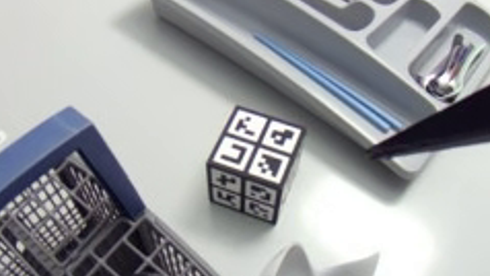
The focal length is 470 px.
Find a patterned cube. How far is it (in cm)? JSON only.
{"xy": [258, 149], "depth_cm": 35.0}
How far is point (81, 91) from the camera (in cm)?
45.0
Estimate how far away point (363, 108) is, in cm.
44.3
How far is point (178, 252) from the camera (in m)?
0.25
